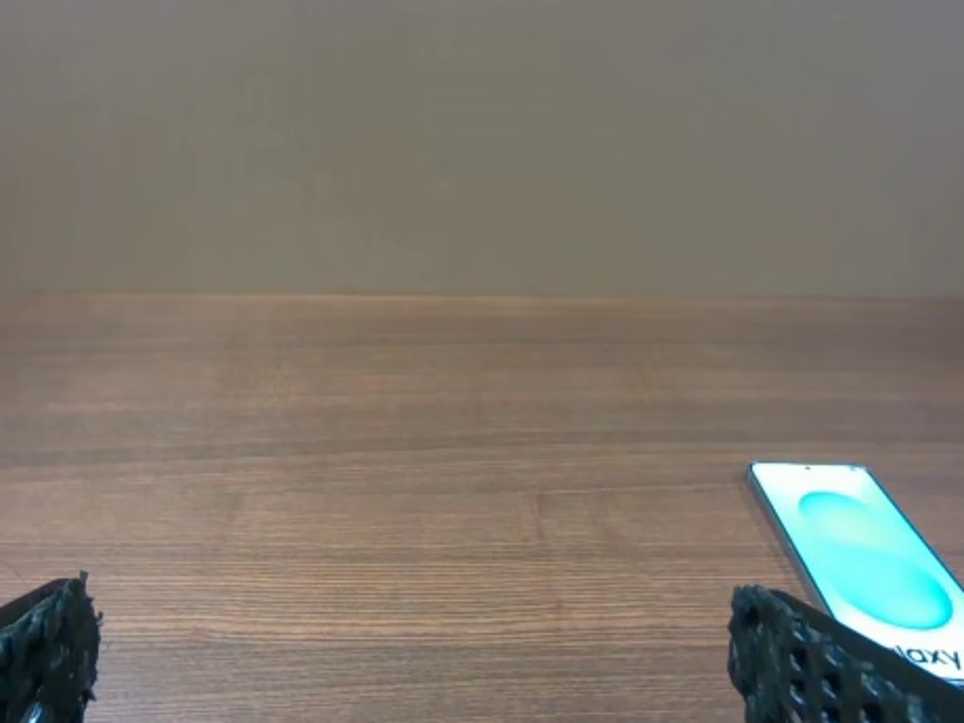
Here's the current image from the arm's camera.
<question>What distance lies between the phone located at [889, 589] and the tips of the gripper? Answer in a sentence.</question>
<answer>From the fingertips, the distance to the phone located at [889, 589] comes to 12.6 inches.</answer>
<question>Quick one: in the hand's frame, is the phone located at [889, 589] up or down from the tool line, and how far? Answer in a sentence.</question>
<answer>The TCP, moving up or down in the gripper's own frame to center on the phone located at [889, 589], needs to go 6.2 inches down.</answer>
